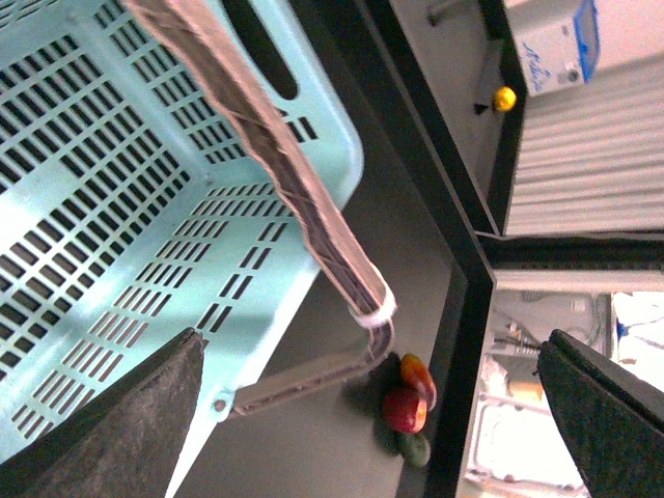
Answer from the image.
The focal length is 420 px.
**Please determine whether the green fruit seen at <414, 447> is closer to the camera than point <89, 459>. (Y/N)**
N

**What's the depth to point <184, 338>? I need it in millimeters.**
93

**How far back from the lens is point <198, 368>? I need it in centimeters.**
9.8

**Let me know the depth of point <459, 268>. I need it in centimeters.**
107.2

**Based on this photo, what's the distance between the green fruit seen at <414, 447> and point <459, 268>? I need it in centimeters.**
47.6

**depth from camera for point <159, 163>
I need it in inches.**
17.2

